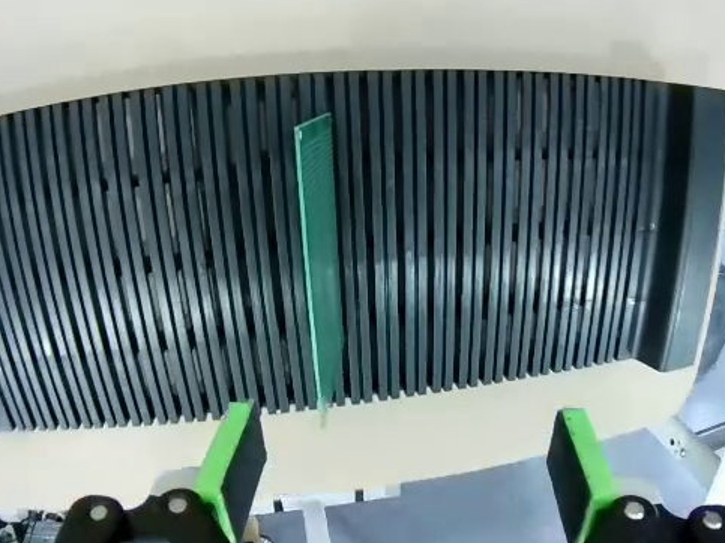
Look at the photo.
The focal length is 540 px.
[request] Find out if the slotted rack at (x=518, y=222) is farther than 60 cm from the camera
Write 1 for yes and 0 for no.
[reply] 0
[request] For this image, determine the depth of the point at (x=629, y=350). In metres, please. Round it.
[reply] Approx. 0.32 m
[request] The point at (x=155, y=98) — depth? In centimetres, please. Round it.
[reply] Approx. 23 cm
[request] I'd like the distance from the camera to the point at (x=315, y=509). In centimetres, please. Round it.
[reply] Approx. 145 cm
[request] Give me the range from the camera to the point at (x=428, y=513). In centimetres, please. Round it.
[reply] Approx. 161 cm
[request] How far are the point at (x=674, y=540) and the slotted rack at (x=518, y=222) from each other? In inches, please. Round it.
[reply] Approx. 8 in
